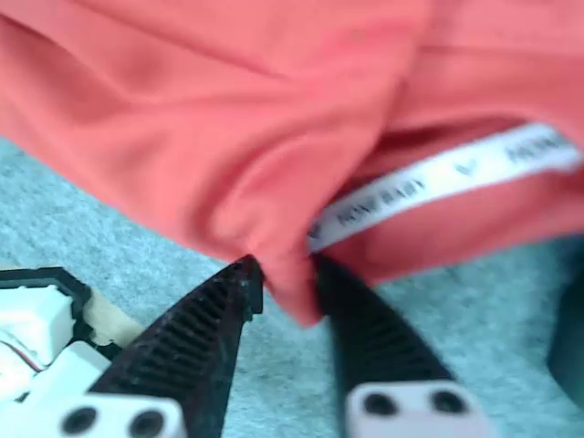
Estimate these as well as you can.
(1) Distance of point (515,220) from the lens?
Solution: 11.2 centimetres from the camera.
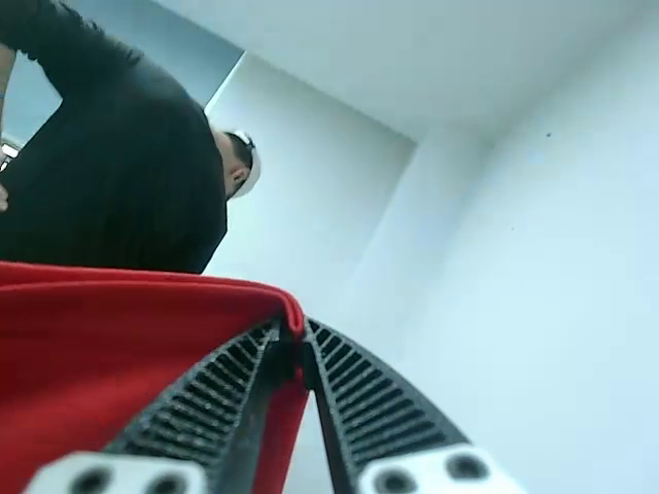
(2) Distance of point (638,18) from the lens?
Solution: 80.6 centimetres from the camera.
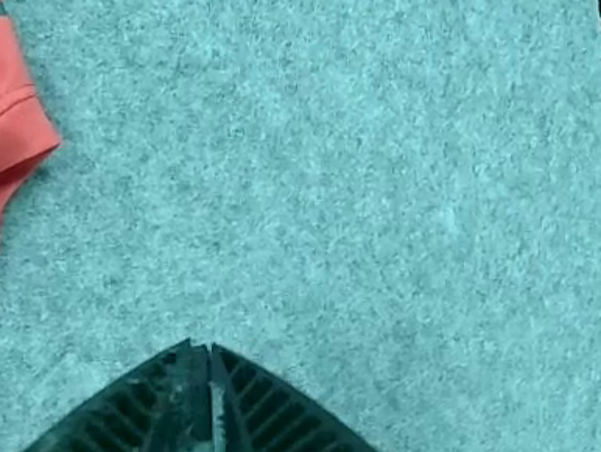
(3) Distance of point (455,178) from the lens?
Solution: 32.5 centimetres from the camera.
